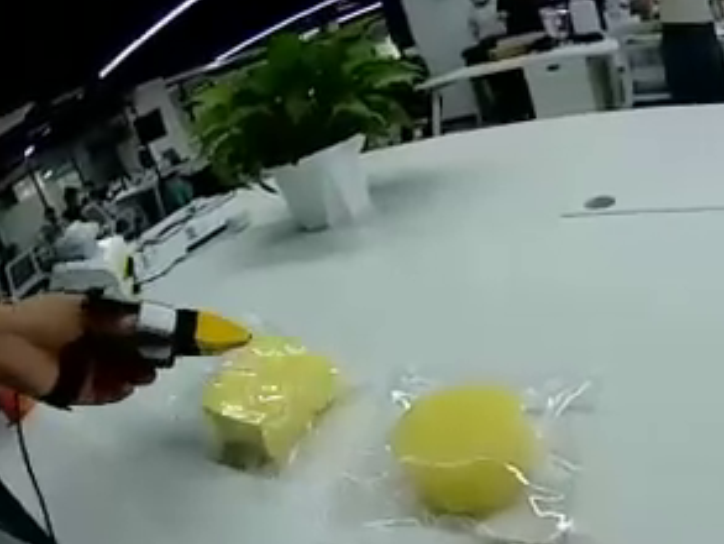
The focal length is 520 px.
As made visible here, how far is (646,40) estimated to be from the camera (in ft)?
8.080

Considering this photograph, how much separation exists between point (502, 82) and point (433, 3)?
1.968m

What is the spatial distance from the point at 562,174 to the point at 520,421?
0.565 meters

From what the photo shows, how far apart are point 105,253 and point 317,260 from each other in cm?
36.9

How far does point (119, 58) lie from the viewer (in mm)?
5127

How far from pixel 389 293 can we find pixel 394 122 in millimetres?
414

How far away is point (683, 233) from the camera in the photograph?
447 mm

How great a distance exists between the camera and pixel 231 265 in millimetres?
914

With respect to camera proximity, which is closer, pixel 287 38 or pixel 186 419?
pixel 186 419

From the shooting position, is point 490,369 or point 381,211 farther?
point 381,211

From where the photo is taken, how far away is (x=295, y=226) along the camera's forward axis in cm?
98.4

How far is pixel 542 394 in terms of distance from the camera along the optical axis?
1.063 ft

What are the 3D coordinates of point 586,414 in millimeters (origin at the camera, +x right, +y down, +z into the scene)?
(138, 87, 291)

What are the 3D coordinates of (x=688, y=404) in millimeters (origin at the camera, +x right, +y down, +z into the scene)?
(194, 76, 261)

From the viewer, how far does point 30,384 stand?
13.51 inches

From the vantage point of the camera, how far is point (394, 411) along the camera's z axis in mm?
370

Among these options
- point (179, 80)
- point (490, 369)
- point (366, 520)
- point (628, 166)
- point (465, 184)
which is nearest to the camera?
point (366, 520)

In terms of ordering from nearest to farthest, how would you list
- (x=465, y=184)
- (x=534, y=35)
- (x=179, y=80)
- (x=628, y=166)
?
(x=628, y=166), (x=465, y=184), (x=534, y=35), (x=179, y=80)

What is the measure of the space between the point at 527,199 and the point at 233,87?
1.560 feet

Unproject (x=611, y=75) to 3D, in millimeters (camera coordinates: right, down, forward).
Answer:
(1444, -1256, 2764)

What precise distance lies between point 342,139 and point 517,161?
0.304 meters

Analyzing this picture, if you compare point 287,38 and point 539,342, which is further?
point 287,38

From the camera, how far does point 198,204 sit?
5.992 feet
